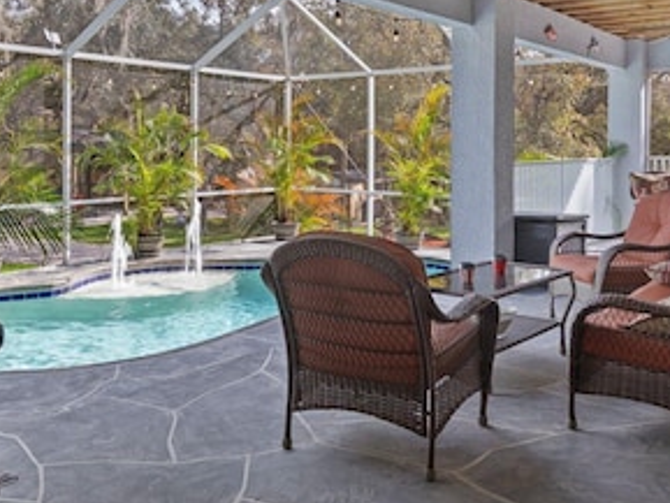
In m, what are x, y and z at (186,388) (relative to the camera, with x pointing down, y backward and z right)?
(0.71, -4.23, -0.78)

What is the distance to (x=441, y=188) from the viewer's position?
389 inches

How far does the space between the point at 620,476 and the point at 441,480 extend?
2.29ft

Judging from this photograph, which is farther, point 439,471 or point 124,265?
point 124,265

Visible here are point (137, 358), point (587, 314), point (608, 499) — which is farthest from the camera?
point (137, 358)

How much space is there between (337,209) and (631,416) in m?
7.26

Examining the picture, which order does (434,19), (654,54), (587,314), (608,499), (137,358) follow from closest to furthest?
(608,499) → (587,314) → (137,358) → (434,19) → (654,54)

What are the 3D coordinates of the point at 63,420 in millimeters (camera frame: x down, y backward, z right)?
(775, -3757, -1262)

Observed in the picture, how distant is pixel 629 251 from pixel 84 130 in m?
6.28

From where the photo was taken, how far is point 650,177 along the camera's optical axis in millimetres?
9090

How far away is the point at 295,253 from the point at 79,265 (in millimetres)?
6177

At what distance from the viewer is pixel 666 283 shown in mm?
4606

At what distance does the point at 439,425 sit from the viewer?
10.3 ft

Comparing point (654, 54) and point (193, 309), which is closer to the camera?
point (193, 309)

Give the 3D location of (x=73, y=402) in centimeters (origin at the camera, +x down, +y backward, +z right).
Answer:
(74, -402, -131)

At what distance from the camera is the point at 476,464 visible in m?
3.27

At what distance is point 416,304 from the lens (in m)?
3.02

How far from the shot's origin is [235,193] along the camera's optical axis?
10.2 m

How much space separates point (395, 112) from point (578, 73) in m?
5.08

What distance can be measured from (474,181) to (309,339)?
3795mm

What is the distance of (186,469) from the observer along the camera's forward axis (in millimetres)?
3212

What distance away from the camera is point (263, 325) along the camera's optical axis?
5578 mm

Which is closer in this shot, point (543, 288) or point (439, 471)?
point (439, 471)
